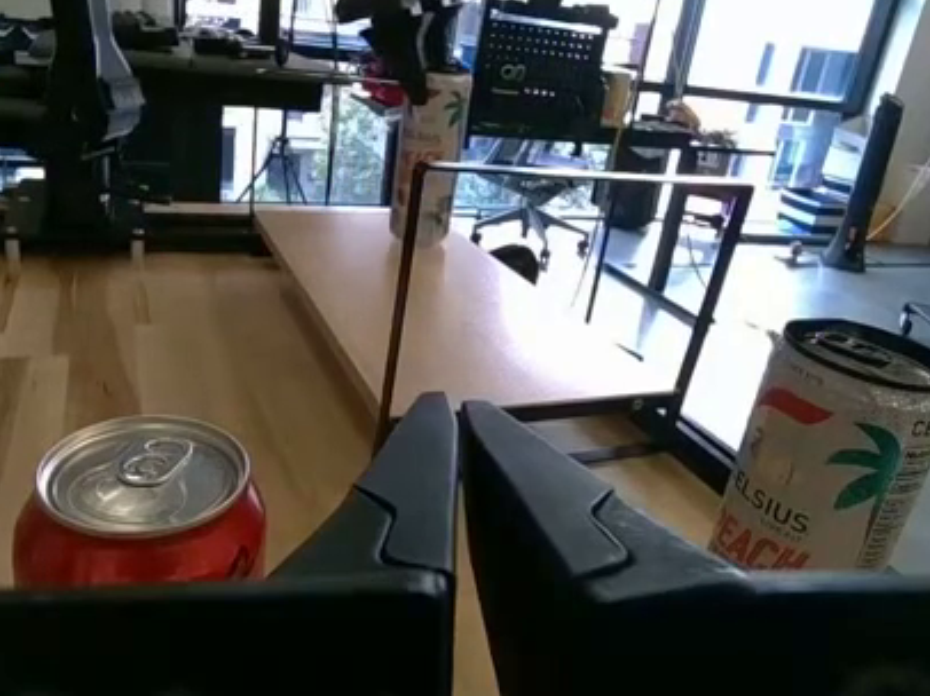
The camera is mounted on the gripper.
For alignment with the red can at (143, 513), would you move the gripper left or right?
Left

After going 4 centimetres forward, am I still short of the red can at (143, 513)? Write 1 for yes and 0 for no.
1

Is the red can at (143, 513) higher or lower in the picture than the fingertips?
Lower

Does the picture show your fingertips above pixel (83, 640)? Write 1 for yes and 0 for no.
1

